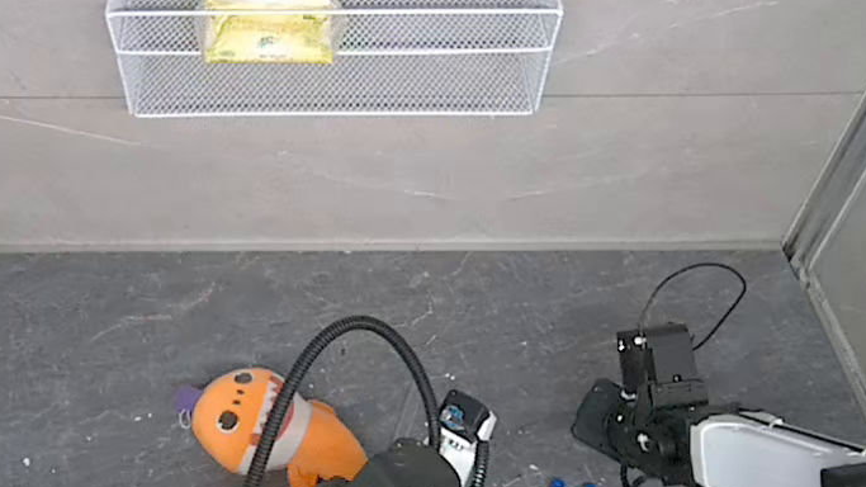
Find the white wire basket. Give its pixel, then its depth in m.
(193, 31), 0.887 m
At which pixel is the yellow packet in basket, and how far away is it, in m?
(284, 29), 0.877 m
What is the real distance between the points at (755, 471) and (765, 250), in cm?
70.0
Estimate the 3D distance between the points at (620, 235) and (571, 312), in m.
0.17
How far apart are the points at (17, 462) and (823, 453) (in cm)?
79.4
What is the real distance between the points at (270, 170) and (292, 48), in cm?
30.8
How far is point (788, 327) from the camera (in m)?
1.16
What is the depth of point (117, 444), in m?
1.05
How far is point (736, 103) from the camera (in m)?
1.10
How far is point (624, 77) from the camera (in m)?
1.06
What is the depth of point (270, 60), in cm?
88.2
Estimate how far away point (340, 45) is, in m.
0.90
